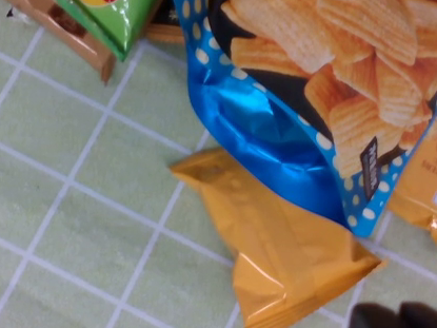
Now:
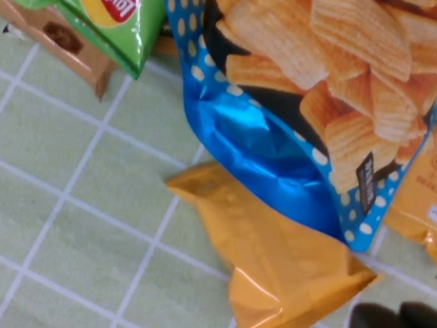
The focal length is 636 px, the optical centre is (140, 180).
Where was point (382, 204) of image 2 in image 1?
[386, 189]
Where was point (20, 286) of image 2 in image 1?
[25, 271]
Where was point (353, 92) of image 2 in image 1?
[358, 76]
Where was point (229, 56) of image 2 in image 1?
[233, 39]
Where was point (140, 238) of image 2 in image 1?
[144, 224]
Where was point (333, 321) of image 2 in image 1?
[336, 306]
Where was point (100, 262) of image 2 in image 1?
[104, 247]
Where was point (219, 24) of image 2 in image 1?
[224, 7]
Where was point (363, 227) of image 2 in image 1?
[366, 212]
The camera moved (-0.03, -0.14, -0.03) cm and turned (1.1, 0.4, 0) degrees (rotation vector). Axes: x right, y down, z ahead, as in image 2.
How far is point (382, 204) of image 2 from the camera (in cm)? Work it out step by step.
Same point in image 1: (386, 189)
Lens distortion: small
Corrected for the turn = (386, 189) rotated by (-1.1, -0.4, 0) degrees = (381, 201)
Disparity in y = 201 - 204 = -3 px, too small to triangulate
Depth by eye: about 27.9 cm
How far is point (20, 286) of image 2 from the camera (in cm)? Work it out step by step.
Same point in image 1: (25, 271)
Lens distortion: small
Corrected for the turn = (25, 271) rotated by (-1.1, -0.4, 0) degrees = (20, 284)
Disparity in y = 284 - 286 = -2 px, too small to triangulate
Depth by eye: about 29.4 cm
